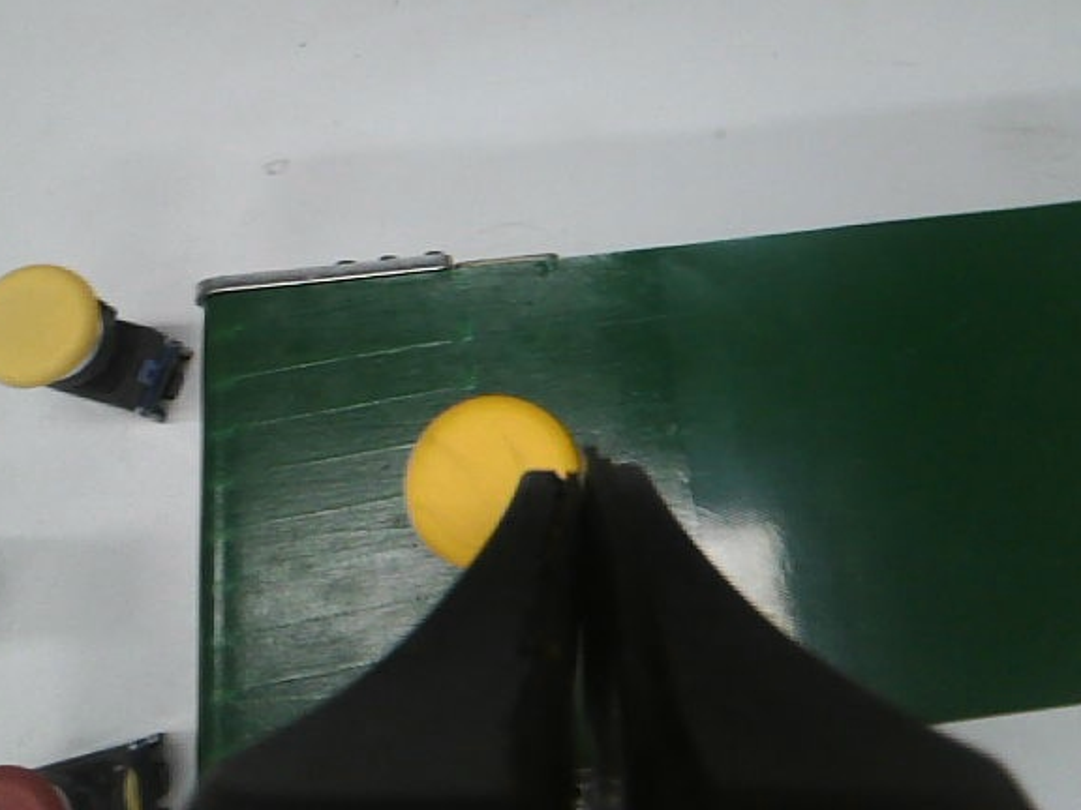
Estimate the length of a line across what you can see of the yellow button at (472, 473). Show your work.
True size ≈ 3.6 cm
Edges: (415, 523), (545, 411)
Size in the image = √((545 − 415)² + (523 − 411)²) = 172 px
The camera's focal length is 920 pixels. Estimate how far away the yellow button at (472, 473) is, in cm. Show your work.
Depth = focal length × true size ÷ size in the image = 920 × 3.6 ÷ 172 = 19.3 cm
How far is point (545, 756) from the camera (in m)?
0.07
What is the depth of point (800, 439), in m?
0.28
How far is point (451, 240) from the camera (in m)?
0.37
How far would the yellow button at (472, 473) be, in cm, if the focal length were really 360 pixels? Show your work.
Depth = focal length × true size ÷ size in the image = 360 × 3.6 ÷ 172 = 7.5 cm
